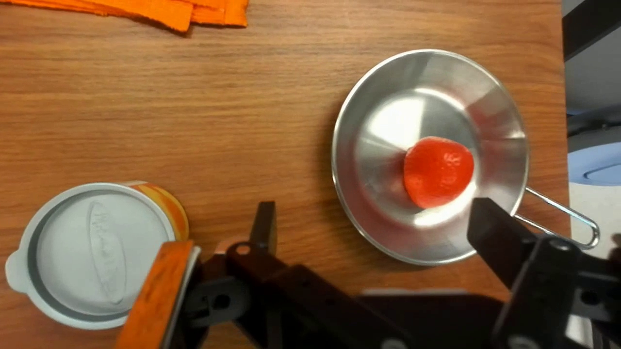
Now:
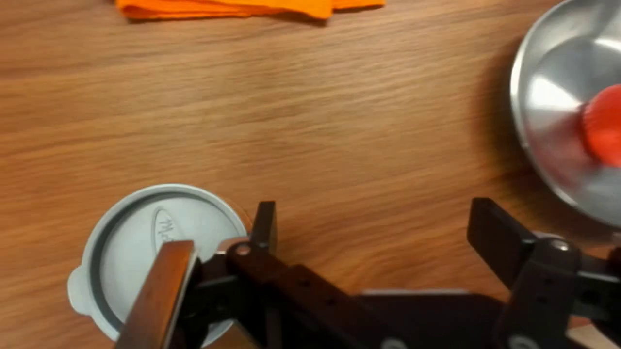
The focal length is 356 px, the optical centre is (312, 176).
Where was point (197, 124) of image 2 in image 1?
[36, 115]
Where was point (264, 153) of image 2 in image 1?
[101, 152]
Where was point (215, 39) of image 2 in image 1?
[66, 33]
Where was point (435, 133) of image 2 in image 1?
[272, 155]
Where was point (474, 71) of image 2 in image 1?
[319, 102]
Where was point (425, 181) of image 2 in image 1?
[255, 197]
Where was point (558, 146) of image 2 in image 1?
[379, 182]
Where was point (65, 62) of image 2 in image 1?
out of view
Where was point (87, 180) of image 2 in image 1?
out of view
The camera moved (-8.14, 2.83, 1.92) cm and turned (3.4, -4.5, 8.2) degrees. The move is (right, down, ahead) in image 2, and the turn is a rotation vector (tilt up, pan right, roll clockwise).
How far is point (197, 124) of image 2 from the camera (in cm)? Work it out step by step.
Match in image 1: (36, 115)
Lens distortion: small
Without the rotation = (36, 115) rotated by (-3.4, 4.5, -8.2) degrees = (75, 175)
Disparity in x = 75 − 197 = -122 px
Pixels from centre = 75 − 312 = -237 px
Depth = (focal length × move right − pixels from centre × move ahead) ÷ disparity = (356 × (-8.14) − (-237) × 1.92) ÷ (-122) = (-2897.84 − (-455.04)) ÷ (-122) = -2442.8 ÷ (-122) = 20.0 cm
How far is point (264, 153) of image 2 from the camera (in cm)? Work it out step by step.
Match in image 1: (101, 152)
Lens distortion: small
Without the rotation = (101, 152) rotated by (-3.4, 4.5, -8.2) degrees = (137, 201)
Disparity in x = 137 − 264 = -127 px
Pixels from centre = 137 − 312 = -175 px
Depth = (focal length × move right − pixels from centre × move ahead) ÷ disparity = (356 × (-8.14) − (-175) × 1.92) ÷ (-127) = (-2897.84 − (-336)) ÷ (-127) = -2561.84 ÷ (-127) = 20.2 cm
